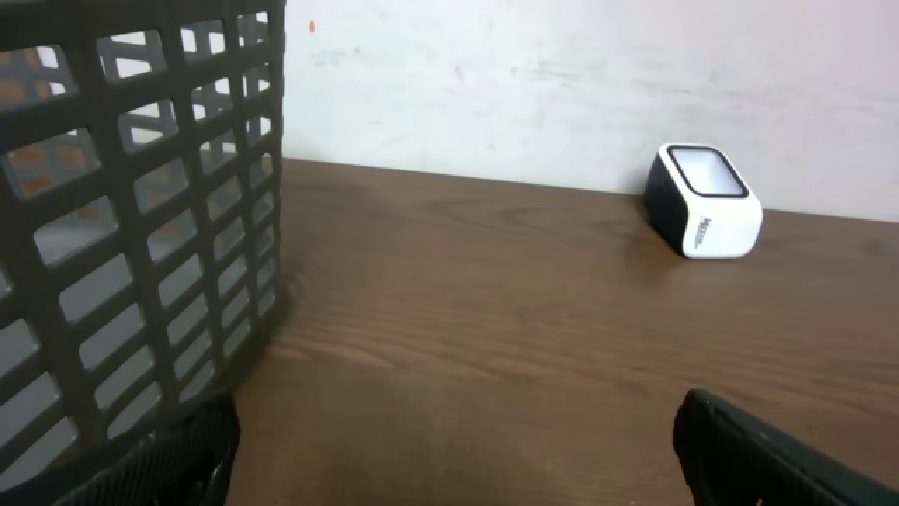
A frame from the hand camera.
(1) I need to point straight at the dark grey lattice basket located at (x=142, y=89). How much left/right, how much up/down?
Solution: left: 102 mm; up: 56 mm
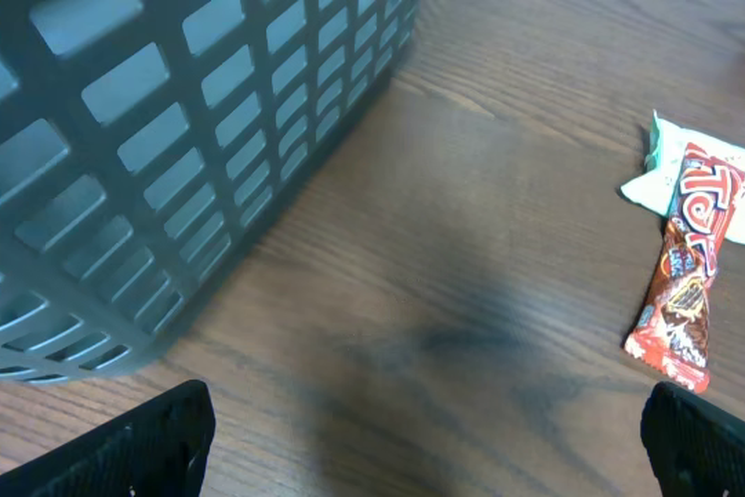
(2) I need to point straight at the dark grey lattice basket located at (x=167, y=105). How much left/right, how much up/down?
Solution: left: 83 mm; up: 51 mm
